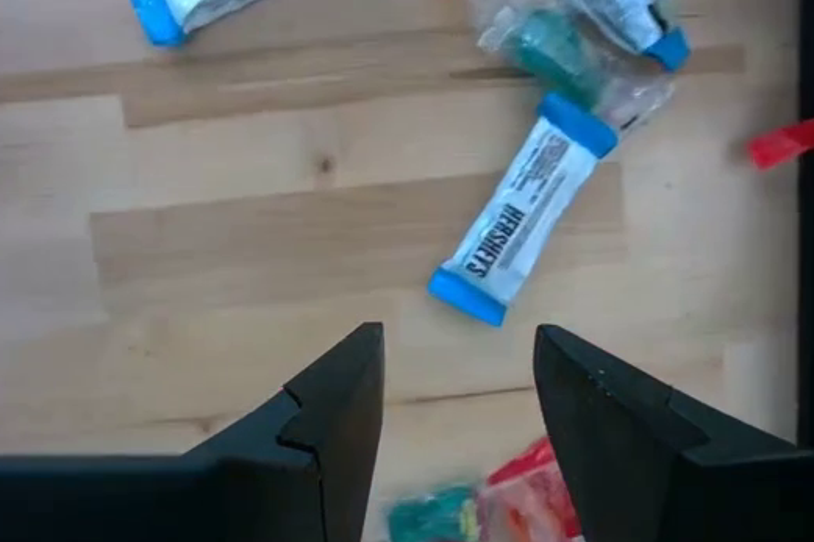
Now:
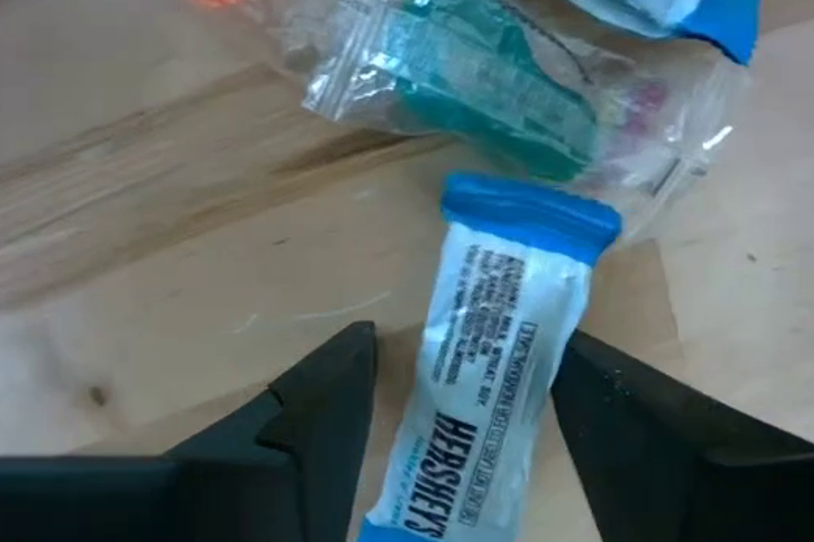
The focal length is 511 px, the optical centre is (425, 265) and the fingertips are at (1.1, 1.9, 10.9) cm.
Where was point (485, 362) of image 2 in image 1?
[539, 183]
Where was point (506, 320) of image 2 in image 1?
[554, 166]
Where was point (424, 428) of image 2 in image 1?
[496, 212]
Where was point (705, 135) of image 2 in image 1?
[651, 104]
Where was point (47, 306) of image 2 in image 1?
[315, 112]
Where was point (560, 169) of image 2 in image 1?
[585, 103]
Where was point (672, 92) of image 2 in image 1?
[639, 80]
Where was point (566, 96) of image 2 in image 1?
[594, 70]
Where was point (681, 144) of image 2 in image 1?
[641, 106]
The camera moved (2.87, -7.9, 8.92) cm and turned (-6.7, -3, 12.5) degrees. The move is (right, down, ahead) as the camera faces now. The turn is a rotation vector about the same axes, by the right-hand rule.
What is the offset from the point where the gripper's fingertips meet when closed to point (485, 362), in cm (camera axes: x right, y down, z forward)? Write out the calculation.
Same point in image 1: (539, 183)
Lens distortion: small
Corrected for the turn = (539, 183) rotated by (6.7, 3, -12.5) degrees = (543, 92)
Disparity in y = 92 − 362 = -270 px
Pixels from centre = 92 − 265 = -173 px
Depth = (focal length × move down − pixels from centre × move ahead) ÷ disparity = (511 × (-7.9) − (-173) × 8.92) ÷ (-270) = (-4036.9 − (-1543.16)) ÷ (-270) = -2493.74 ÷ (-270) = 9.2 cm
Right of the camera = (x − centre x) × depth ÷ focal length = (485 − 425) × 9.2 ÷ 511 = 1.1 cm
Down from the camera = (y − centre y) × depth ÷ focal length = (362 − 265) × 9.2 ÷ 511 = 1.7 cm
Offset = (right, down, depth) − fingertips = (1.1, 1.7, 9.2) − (1.1, 1.9, 10.9) = (0.0, -0.2, -1.7) cm
Between the fingers? yes
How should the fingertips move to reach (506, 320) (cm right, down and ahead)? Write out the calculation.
Same point in image 1: (554, 166)
Lens distortion: small
Corrected for the turn = (554, 166) rotated by (6.7, 3, -12.5) degrees = (555, 71)
Disparity in y = 71 − 320 = -249 px
Pixels from centre = 71 − 265 = -194 px
Depth = (focal length × move down − pixels from centre × move ahead) ÷ disparity = (511 × (-7.9) − (-194) × 8.92) ÷ (-249) = (-4036.9 − (-1730.48)) ÷ (-249) = -2306.42 ÷ (-249) = 9.3 cm
Right of the camera = (x − centre x) × depth ÷ focal length = (506 − 425) × 9.3 ÷ 511 = 1.5 cm
Down from the camera = (y − centre y) × depth ÷ focal length = (320 − 265) × 9.3 ÷ 511 = 1.0 cm
Offset = (right, down, depth) − fingertips = (1.5, 1.0, 9.3) − (1.1, 1.9, 10.9) = (0.4, -0.9, -1.6) cm
Between the fingers? maybe
